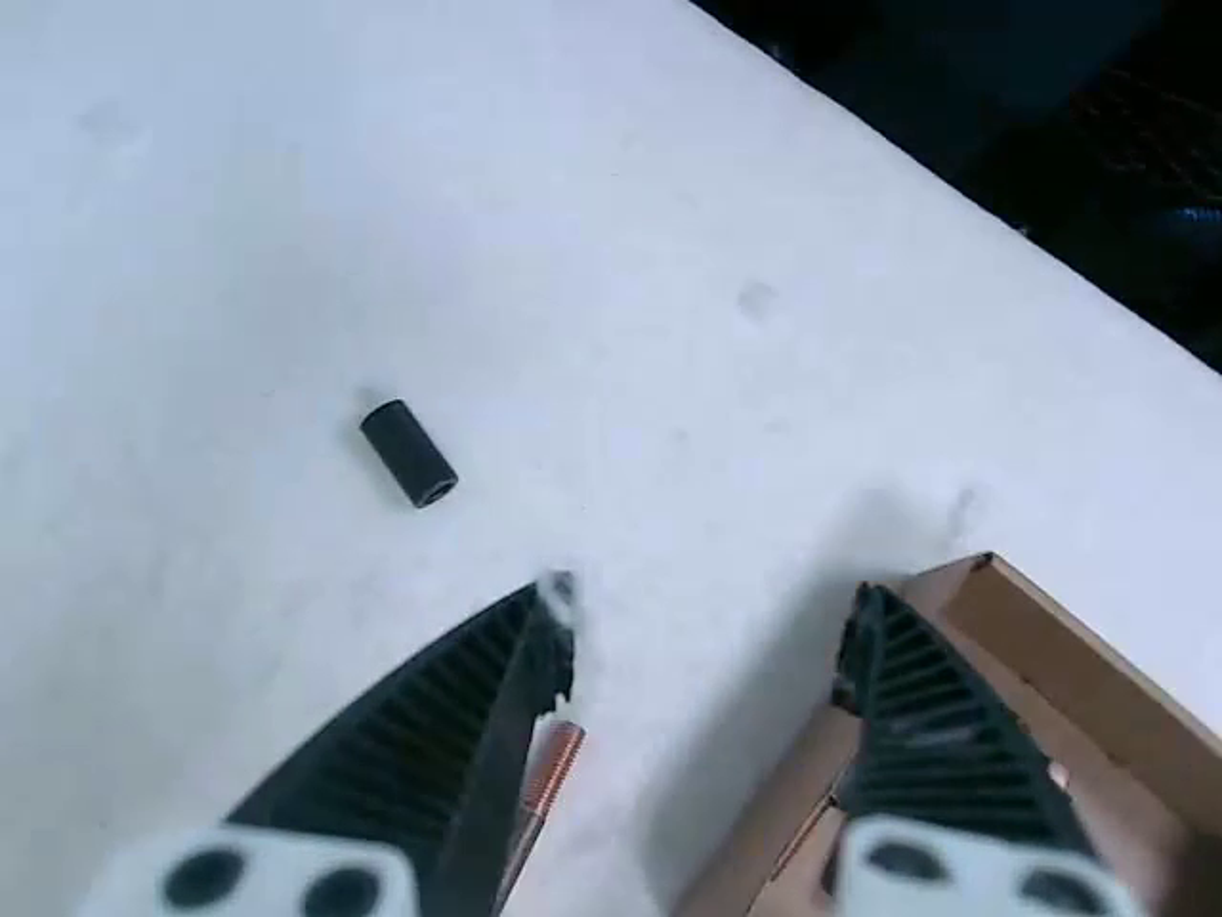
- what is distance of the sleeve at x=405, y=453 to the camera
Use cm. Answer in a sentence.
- Measured from the camera, the sleeve at x=405, y=453 is 27.1 cm away.
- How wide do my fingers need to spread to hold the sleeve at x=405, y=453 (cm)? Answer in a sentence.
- The sleeve at x=405, y=453 measures 1.6 cm across.
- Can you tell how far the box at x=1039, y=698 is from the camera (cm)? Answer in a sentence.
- The z-distance from the camera to the box at x=1039, y=698 is 28.1 cm.
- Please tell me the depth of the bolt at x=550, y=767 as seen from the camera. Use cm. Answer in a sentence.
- The bolt at x=550, y=767 has a depth from the camera of 26.0 cm.
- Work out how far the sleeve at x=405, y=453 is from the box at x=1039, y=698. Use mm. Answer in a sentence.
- The real-world distance between the sleeve at x=405, y=453 and the box at x=1039, y=698 is approximately 218 mm.
